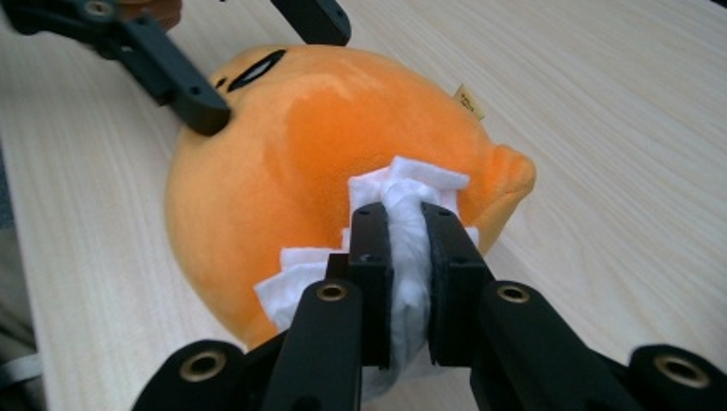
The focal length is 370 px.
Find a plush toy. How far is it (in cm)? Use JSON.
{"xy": [336, 112], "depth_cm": 12.8}
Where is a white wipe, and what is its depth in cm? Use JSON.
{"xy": [412, 182], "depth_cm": 10.6}
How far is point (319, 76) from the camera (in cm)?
13.2
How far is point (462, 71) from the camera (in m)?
0.289
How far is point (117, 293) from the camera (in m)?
0.177
